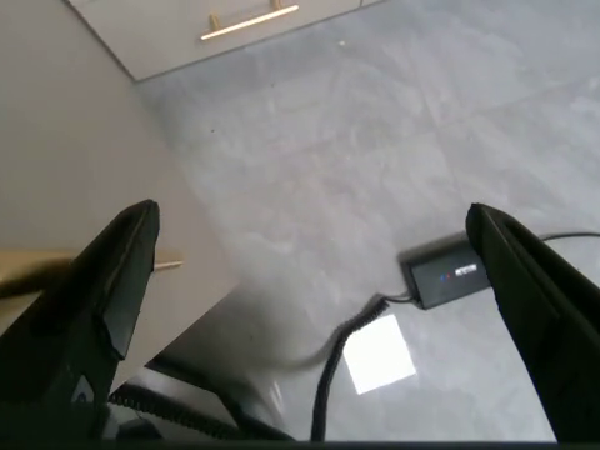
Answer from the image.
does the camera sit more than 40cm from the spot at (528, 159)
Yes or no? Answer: yes
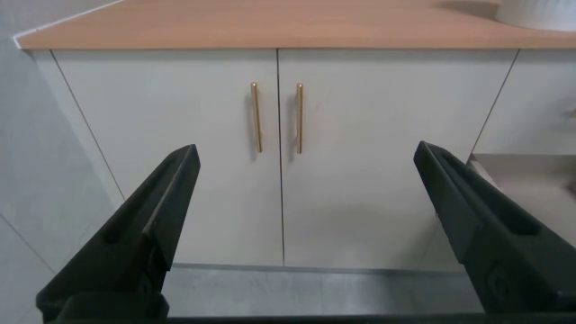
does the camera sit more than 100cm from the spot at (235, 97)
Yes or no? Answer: no
